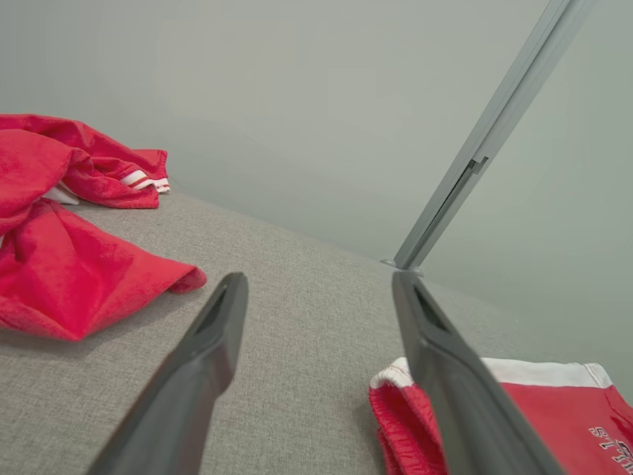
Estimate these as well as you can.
What depth would a depth sensor at the camera report for the spot at (128, 140)?
A) 62.8 centimetres
B) 28.8 centimetres
=> A
distance from the spot at (344, 401) to the spot at (173, 252)?
A) 17.0 centimetres
B) 27.4 centimetres
=> A
What distance separates the spot at (359, 228) from the spot at (143, 313)?
A) 86.7 centimetres
B) 53.0 centimetres
C) 141.7 centimetres
=> B
